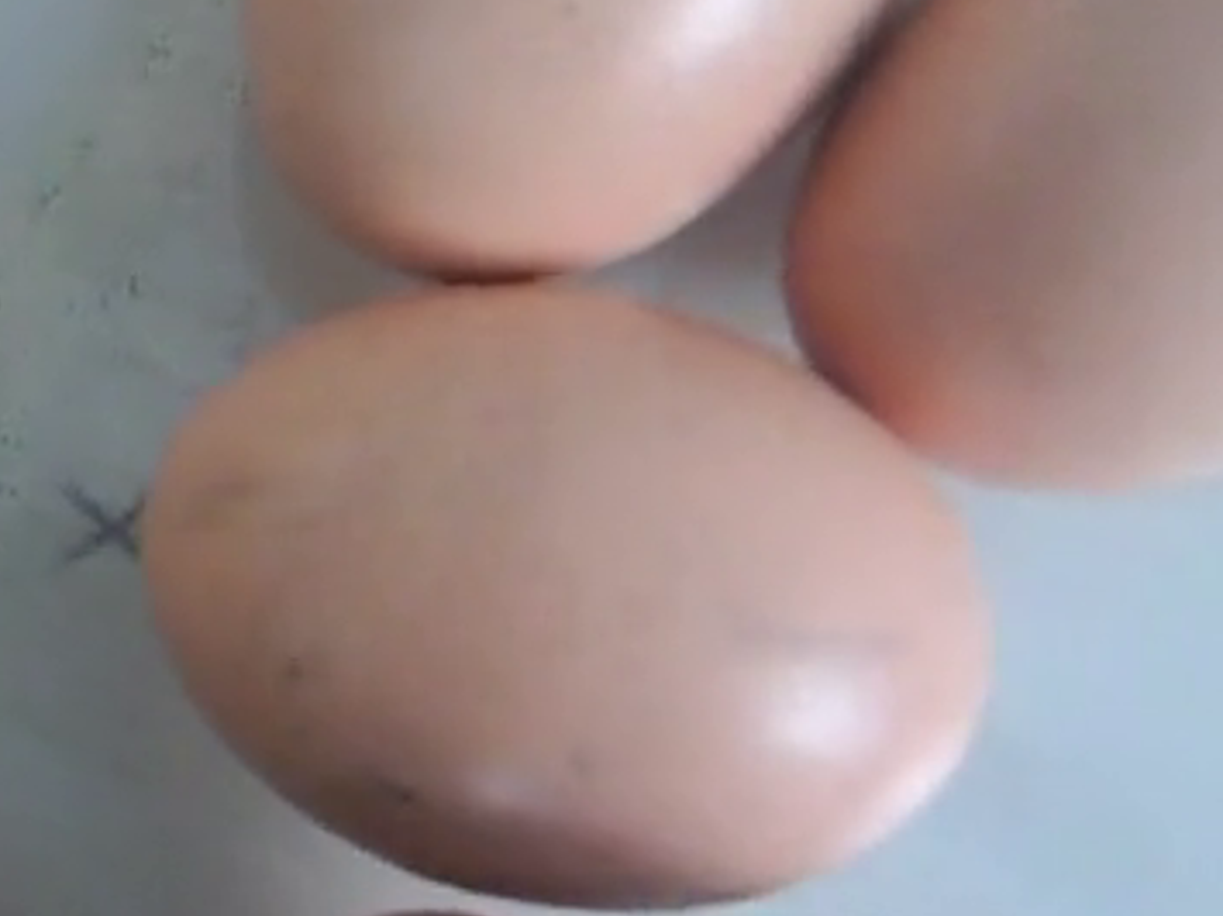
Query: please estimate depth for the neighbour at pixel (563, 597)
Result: ~105 mm.
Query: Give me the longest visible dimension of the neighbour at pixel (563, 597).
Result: ~58 mm.
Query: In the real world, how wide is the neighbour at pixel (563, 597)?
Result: ~40 mm.
